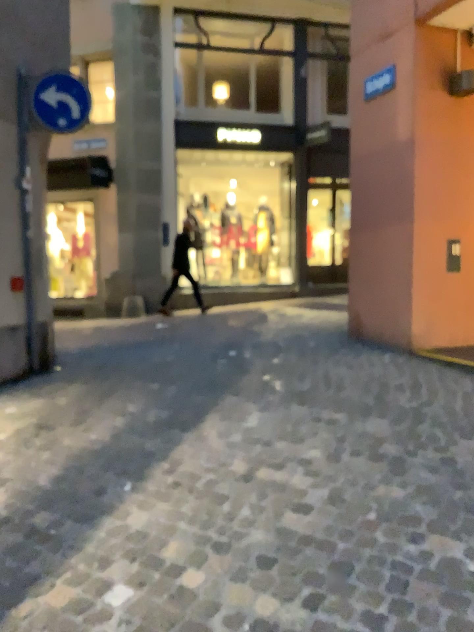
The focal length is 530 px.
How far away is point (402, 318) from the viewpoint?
15.9 feet

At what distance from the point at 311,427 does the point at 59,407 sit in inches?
73.7

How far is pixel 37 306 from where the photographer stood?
190 inches

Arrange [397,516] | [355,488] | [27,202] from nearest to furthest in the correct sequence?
[397,516], [355,488], [27,202]

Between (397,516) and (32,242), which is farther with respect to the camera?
(32,242)

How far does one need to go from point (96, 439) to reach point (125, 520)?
101cm

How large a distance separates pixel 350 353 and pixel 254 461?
2.23 meters

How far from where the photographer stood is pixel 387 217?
4.92 m

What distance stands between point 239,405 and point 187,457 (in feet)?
2.71

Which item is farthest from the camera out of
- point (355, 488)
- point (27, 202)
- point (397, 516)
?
point (27, 202)

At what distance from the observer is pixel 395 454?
9.11 feet

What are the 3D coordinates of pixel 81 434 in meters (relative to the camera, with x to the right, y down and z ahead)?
(-0.98, 0.79, 3.35)

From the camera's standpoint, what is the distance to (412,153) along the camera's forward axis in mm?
4664

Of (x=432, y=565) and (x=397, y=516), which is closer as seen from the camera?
(x=432, y=565)

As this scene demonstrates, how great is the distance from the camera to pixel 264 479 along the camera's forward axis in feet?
8.57

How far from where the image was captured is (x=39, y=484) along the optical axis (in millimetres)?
2738

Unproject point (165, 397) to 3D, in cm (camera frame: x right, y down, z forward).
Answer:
(-52, 66, 394)

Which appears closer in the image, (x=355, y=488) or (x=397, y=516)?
(x=397, y=516)

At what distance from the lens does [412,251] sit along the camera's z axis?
477 centimetres

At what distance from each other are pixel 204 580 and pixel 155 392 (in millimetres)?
2244

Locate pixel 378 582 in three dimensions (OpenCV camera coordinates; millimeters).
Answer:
(489, 943, 1829)

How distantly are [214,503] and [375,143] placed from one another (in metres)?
3.82

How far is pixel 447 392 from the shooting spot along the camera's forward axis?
3668mm
